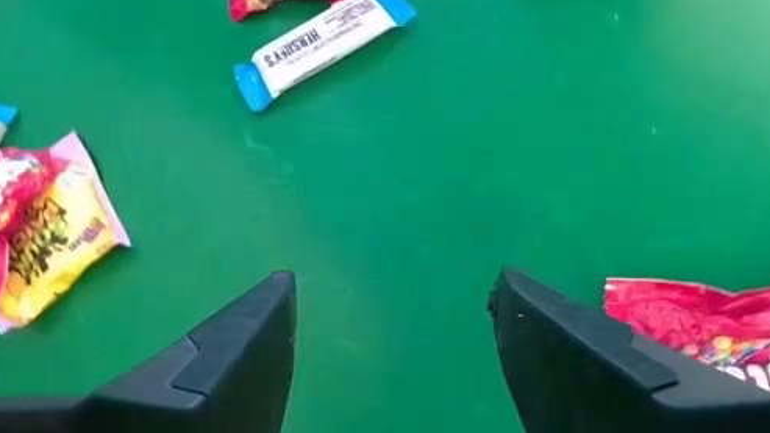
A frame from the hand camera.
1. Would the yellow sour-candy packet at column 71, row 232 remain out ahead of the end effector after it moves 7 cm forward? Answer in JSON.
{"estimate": true}
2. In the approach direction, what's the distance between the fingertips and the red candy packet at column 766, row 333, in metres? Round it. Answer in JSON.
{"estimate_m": 0.05}
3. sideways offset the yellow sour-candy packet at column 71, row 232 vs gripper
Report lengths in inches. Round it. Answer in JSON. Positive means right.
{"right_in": -6}
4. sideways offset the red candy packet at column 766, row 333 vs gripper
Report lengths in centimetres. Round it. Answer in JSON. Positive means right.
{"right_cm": 13}
